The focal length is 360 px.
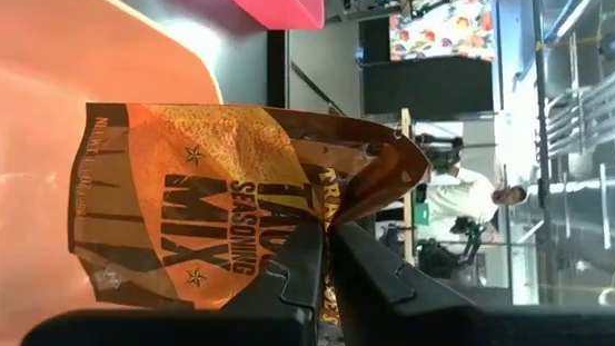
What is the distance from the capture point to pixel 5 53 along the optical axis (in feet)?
0.500

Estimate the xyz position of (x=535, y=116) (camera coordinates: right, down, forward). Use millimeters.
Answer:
(2571, -640, 4098)

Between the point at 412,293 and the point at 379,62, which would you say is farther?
the point at 379,62

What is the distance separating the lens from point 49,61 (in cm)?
16.5

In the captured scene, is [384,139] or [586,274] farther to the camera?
[586,274]

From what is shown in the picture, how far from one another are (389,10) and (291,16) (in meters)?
3.553

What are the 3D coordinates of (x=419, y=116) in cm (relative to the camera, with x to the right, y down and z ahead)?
(135.7, -68.7, 439.9)

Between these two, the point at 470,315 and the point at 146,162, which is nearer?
the point at 470,315

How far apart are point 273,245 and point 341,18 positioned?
3983mm

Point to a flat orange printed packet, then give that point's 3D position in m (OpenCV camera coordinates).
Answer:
[199,204], at (-0.033, 0.010, 0.112)

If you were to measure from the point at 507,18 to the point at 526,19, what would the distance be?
0.203 meters

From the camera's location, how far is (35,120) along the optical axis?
17.7 centimetres

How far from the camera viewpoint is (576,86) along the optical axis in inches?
157.82

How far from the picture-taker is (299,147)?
106 millimetres

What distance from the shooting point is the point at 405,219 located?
9.006 ft

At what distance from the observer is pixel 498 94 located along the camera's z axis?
4271mm

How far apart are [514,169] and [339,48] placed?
238.1 cm

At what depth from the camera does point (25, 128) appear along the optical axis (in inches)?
6.77
